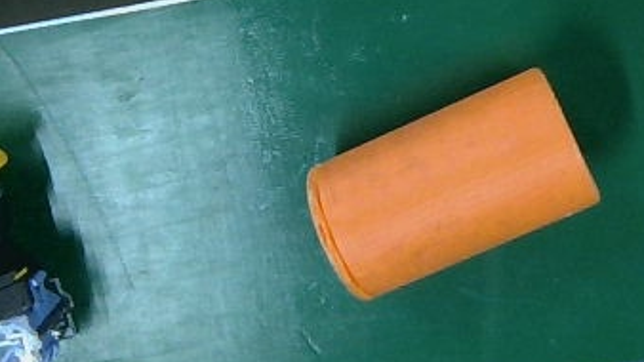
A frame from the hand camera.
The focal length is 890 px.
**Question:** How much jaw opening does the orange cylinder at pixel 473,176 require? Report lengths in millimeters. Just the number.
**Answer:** 44

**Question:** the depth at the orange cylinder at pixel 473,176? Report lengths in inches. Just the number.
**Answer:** 10.5

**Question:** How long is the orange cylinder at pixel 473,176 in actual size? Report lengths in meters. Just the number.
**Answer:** 0.081

